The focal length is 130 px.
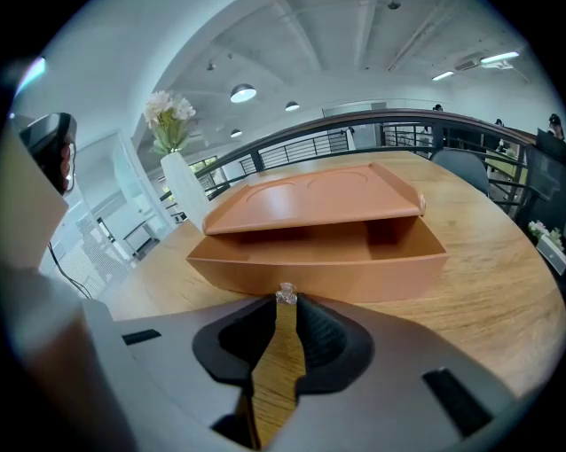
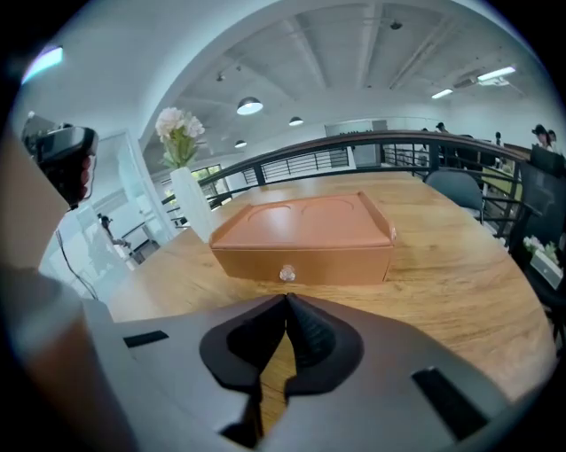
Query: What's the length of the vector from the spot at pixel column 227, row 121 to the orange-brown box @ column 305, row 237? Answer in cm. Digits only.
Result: 639.8
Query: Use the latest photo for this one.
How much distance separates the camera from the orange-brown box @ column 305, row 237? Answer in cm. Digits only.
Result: 16.0
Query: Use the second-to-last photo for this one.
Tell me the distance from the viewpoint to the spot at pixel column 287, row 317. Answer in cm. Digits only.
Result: 11.8
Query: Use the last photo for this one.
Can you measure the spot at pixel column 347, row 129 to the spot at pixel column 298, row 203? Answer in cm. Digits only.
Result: 706.0
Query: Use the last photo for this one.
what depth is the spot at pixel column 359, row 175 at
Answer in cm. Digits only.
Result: 65.5
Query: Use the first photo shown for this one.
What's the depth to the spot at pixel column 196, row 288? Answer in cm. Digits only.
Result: 18.5
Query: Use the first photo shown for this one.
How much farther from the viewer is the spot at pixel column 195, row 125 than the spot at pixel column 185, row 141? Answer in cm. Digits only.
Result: 356.6
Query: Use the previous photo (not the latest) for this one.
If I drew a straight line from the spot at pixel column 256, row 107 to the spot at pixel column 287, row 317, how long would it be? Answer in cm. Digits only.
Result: 646.4
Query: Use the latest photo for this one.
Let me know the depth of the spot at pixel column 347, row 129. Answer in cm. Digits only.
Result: 498.4
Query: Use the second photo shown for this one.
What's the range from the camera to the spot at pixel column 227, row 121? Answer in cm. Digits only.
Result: 442.8
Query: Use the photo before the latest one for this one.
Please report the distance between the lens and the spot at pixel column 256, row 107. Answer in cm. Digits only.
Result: 430.1
